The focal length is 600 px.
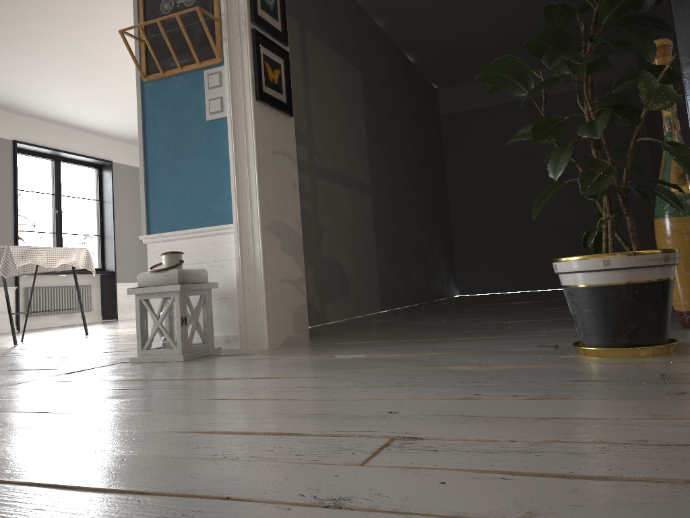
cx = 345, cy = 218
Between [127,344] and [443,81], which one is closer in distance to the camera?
[127,344]

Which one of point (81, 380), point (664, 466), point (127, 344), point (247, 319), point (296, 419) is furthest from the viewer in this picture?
point (127, 344)

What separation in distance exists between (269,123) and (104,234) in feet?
25.6

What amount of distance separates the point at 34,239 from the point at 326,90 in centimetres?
4571

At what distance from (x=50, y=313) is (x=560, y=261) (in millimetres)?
8658

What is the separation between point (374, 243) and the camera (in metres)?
5.48

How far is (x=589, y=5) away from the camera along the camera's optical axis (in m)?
1.95

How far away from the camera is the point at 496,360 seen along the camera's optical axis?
5.95 feet

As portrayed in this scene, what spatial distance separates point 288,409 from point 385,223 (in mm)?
4561

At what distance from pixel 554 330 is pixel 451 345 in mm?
569

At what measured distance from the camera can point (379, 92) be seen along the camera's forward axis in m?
6.15

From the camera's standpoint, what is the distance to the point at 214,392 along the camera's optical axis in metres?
1.63

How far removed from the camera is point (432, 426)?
1.06 metres

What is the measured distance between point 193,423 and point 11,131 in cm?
840

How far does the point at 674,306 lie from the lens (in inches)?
89.0

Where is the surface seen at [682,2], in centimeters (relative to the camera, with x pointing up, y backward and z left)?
(47, -131, -74)

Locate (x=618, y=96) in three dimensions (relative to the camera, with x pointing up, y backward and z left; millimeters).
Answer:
(407, -2002, -918)

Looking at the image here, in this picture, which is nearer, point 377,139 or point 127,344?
point 127,344

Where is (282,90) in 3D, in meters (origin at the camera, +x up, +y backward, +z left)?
(0.66, -3.11, 0.33)

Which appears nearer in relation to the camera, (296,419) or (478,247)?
(296,419)

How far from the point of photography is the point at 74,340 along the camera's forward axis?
4791 millimetres

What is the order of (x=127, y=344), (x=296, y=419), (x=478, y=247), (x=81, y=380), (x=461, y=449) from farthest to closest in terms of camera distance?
(x=478, y=247), (x=127, y=344), (x=81, y=380), (x=296, y=419), (x=461, y=449)

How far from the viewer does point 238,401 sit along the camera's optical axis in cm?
147
